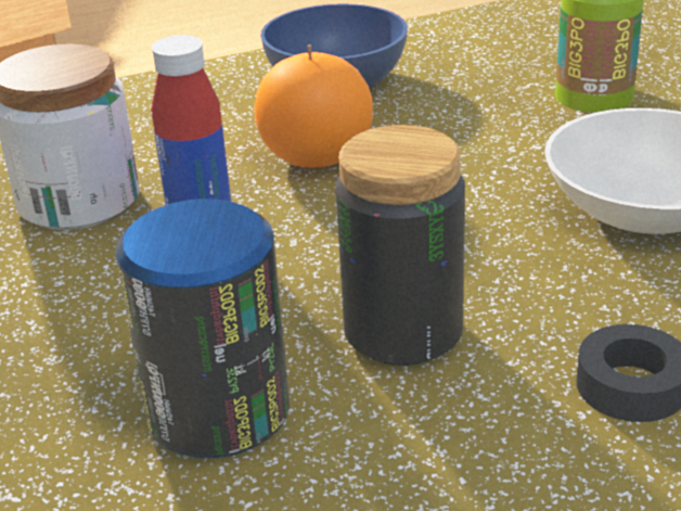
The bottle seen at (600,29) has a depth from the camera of 0.82 m.
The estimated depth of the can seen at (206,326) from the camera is 0.51 m.
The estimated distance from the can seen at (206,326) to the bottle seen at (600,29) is 0.45 m.
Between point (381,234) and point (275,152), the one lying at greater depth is point (275,152).
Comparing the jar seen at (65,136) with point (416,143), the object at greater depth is the jar seen at (65,136).
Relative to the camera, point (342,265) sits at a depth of 0.60 m.
